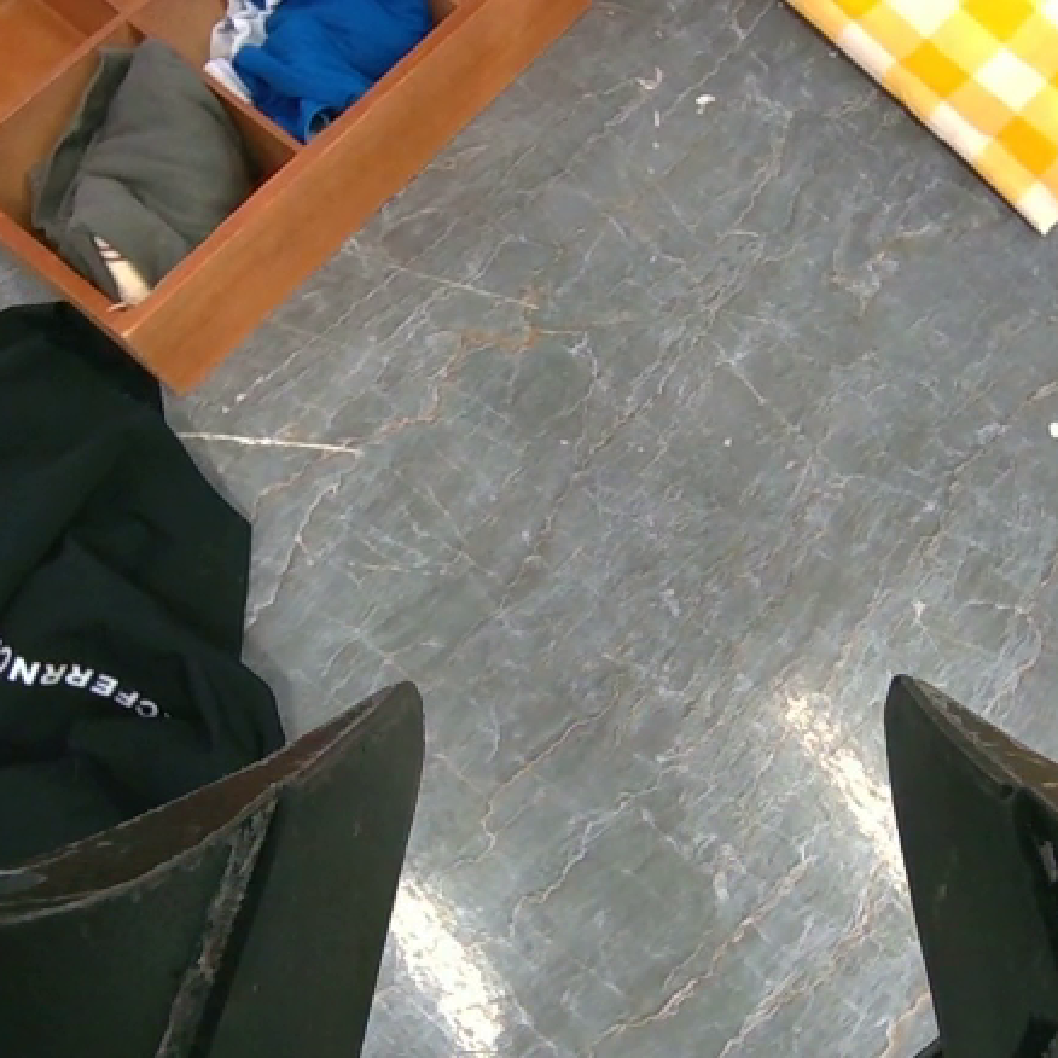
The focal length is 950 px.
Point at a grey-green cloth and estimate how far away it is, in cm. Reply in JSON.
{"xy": [143, 175], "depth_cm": 32.2}
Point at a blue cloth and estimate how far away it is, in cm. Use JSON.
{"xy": [329, 49], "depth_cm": 33.9}
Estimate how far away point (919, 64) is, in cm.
41.0
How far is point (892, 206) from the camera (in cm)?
39.8
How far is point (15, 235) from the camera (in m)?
0.306
